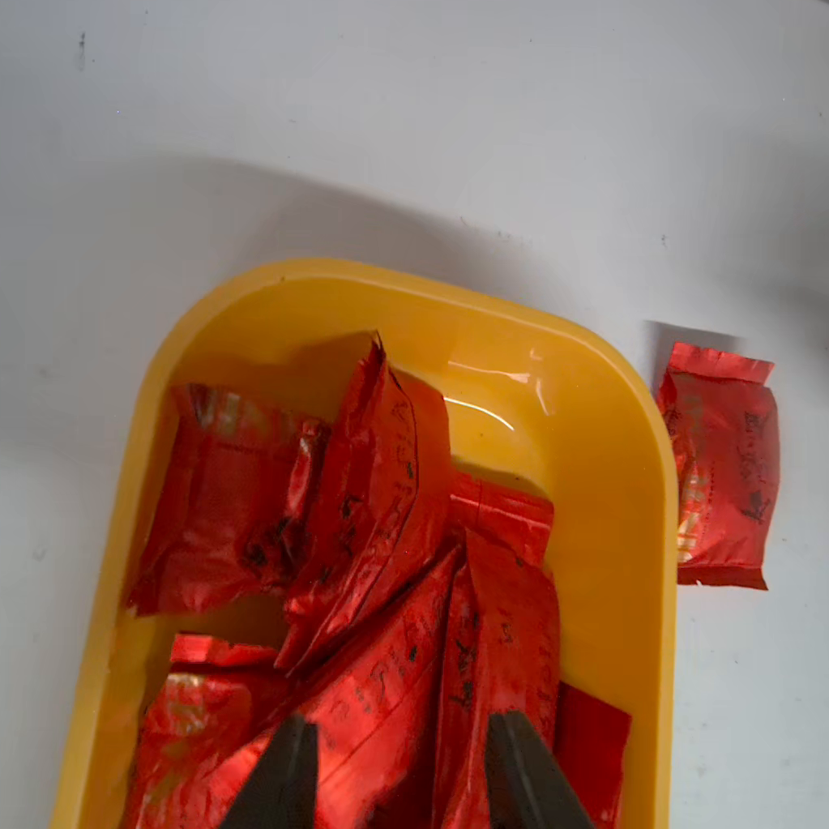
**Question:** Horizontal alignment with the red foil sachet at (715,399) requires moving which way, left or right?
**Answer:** right

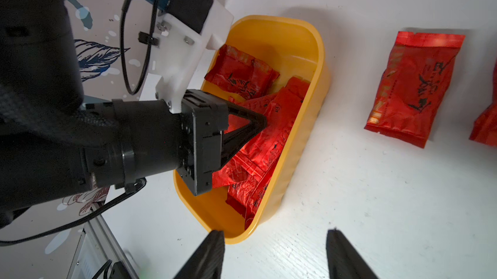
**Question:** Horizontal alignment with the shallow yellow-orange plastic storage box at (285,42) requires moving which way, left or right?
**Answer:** right

